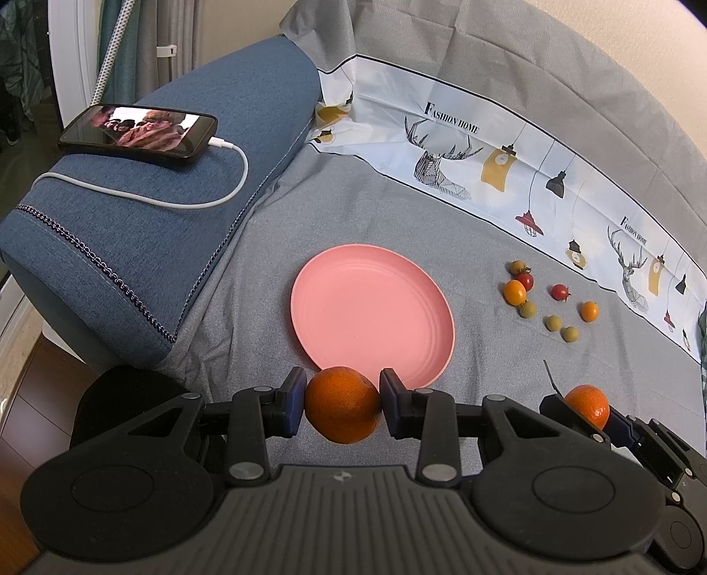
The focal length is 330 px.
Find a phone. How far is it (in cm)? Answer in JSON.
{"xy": [172, 138], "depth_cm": 23.6}
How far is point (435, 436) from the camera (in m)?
0.074
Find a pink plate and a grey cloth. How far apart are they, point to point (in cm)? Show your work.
Pink plate: pixel (366, 310), depth ≈ 38.8 cm
Grey cloth: pixel (237, 340), depth ≈ 31.3 cm
Offset in the image plane ≈ 13.6 cm
Depth offset = 38.8 - 31.3 = 7.5 cm
Total distance = √(offset in the image plane² + depth offset²) = √(13.6² + 7.5²) = 15.5 cm
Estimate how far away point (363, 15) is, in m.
0.463
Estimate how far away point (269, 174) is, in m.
0.443
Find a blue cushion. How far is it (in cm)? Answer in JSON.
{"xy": [128, 266], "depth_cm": 20.3}
